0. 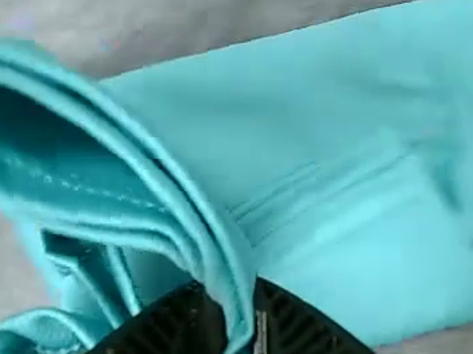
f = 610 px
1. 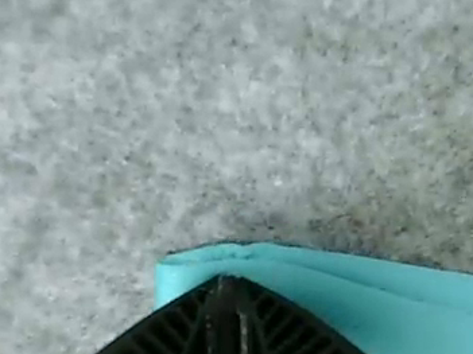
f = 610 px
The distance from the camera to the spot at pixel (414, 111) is 11.0 cm.
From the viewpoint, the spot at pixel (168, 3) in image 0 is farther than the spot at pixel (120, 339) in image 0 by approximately 13.6 cm.
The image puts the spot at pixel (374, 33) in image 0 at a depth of 21.8 cm.
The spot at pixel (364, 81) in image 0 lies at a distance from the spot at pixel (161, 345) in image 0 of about 14.0 cm.
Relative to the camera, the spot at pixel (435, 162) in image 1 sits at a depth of 11.3 cm.
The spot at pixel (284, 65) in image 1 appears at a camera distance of 10.7 cm.
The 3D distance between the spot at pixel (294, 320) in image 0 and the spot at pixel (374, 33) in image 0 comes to 13.7 cm.
